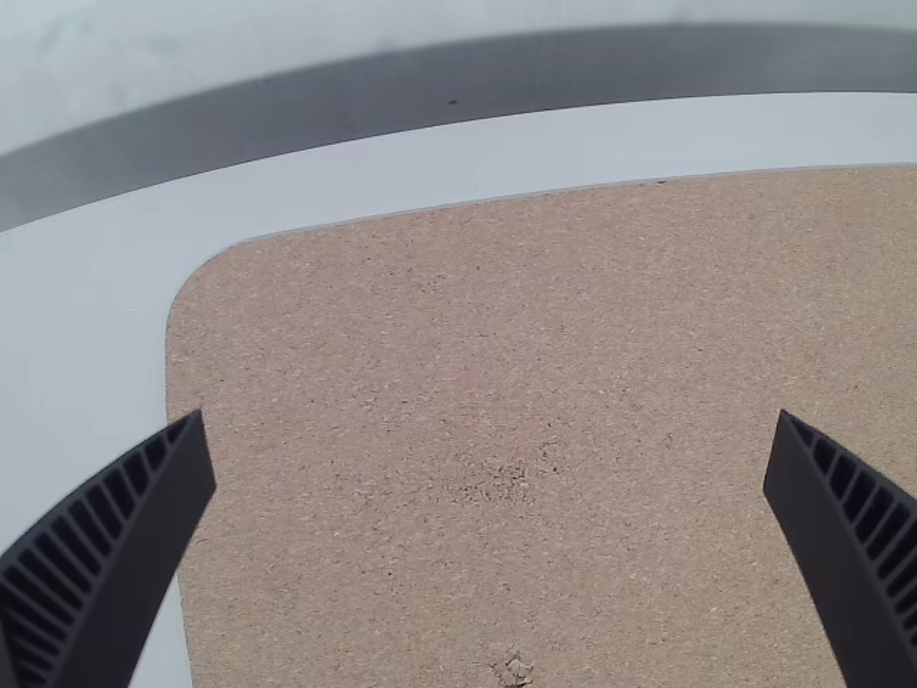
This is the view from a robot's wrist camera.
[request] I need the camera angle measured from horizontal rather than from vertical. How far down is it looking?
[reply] 66 degrees.
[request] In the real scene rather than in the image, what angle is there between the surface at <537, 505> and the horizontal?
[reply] 1 degree.
